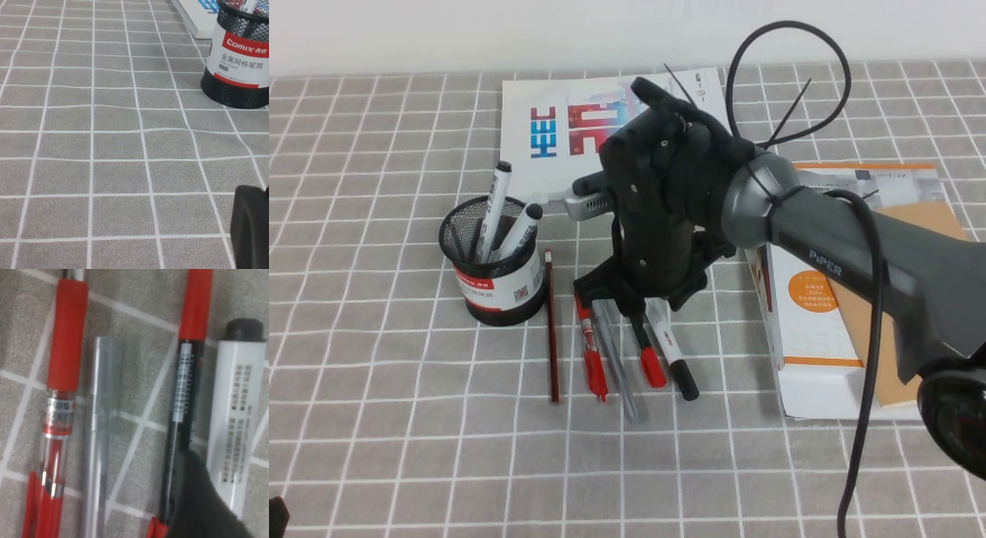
I'd like the distance from the camera to the red-and-black pen at (x=186, y=387). -> 5.0 inches
I'd like the distance from the camera to the grey pen at (x=99, y=436). -> 5.1 inches
I'd like the distance from the camera to the red pen at (x=60, y=398). -> 4.8 inches
I'd like the distance from the camera to the surface at (x=88, y=458). -> 5.2 inches
